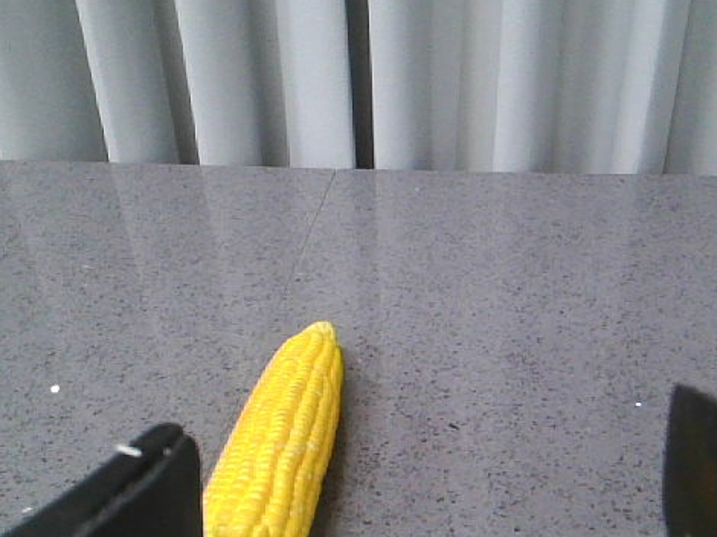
* **fingertip-to-corn at (266, 481) distance:** 0.214m
